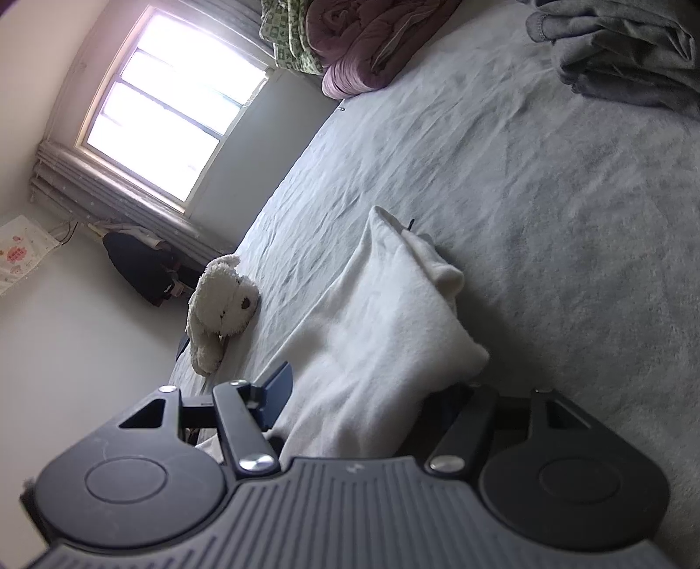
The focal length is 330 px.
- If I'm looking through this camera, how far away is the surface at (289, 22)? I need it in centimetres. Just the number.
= 68.3
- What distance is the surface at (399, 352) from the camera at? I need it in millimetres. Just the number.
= 116
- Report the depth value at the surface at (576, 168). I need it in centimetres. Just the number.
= 13.2
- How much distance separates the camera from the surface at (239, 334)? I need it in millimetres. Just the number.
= 564
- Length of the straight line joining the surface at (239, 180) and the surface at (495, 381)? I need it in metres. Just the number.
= 2.524
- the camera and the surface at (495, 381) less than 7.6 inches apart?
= Yes
